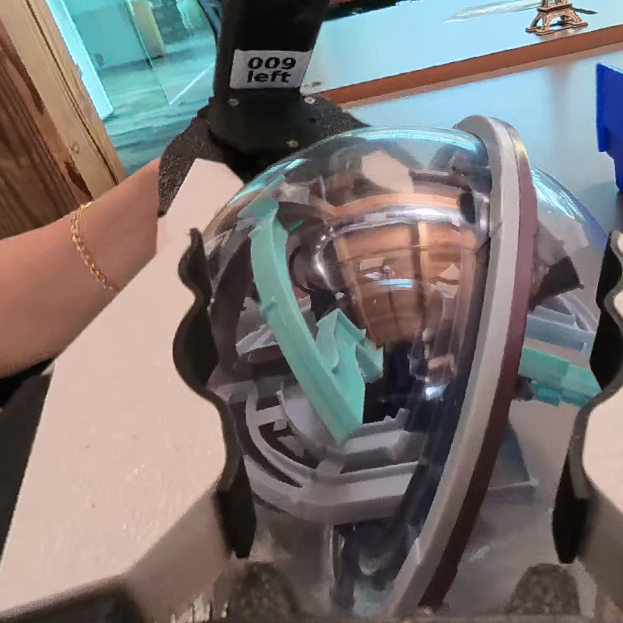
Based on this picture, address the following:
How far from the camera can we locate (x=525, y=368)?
0.455 feet

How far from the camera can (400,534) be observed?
0.403 feet

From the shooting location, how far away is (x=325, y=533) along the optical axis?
0.14 meters

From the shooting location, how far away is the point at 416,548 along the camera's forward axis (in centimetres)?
11.7

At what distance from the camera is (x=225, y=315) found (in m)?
0.16

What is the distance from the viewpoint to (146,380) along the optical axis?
0.09 meters

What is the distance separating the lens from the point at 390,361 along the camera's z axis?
0.13 meters

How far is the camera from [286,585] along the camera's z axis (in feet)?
0.21

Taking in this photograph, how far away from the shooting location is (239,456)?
0.253ft
